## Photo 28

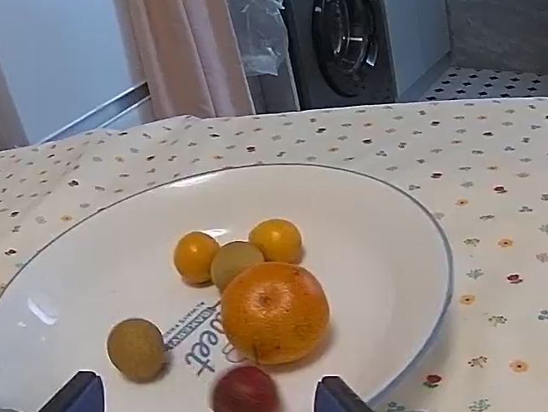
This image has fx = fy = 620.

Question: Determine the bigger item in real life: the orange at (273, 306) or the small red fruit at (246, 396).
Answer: The orange

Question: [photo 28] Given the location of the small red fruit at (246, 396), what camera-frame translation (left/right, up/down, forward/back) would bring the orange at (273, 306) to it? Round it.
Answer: Left 0.01 m; down 0.03 m; back 0.02 m

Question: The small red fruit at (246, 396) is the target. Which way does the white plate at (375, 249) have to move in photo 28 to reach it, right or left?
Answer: Left

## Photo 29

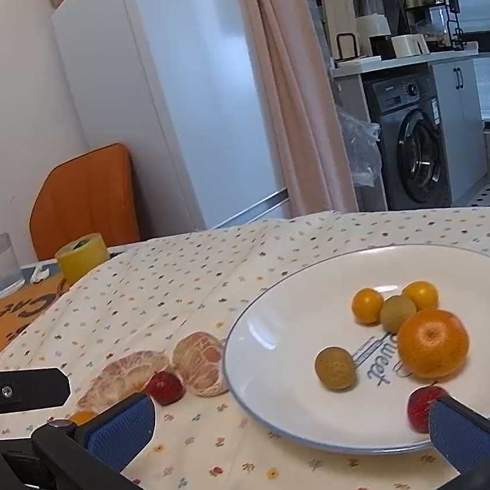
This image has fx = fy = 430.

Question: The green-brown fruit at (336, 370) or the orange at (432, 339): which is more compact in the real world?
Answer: The green-brown fruit

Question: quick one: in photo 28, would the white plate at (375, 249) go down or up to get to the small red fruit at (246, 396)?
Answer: Down

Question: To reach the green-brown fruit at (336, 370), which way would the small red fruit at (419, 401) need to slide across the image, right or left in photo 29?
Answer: Left

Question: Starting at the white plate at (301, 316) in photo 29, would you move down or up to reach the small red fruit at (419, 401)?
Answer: Down

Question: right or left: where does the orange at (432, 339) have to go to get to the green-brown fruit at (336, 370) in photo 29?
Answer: Left

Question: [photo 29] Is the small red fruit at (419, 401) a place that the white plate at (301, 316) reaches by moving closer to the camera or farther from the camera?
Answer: Closer

